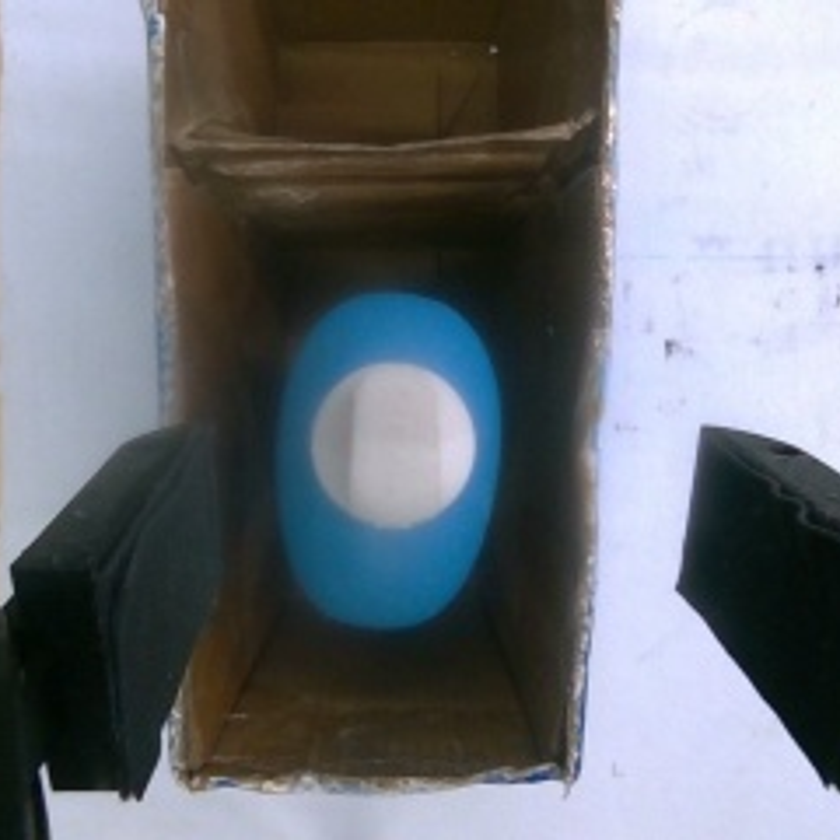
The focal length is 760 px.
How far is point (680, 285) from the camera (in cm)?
34.0
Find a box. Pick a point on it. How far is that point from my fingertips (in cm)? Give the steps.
Where the fingertips would meet: at (439, 471), depth ≈ 11.4 cm
Box: at (386, 127), depth ≈ 33.2 cm
Forward = object depth − fingertip depth = 33.2 − 11.4 = 21.8 cm
Right of the fingertips ≈ -0.5 cm
Down from the fingertips ≈ -13.6 cm
Distance = √(forward² + right² + down²) = √(21.8² + (-0.5)² + (-13.6)²) = 25.7 cm
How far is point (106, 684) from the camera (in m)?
0.069
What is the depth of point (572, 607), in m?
0.179
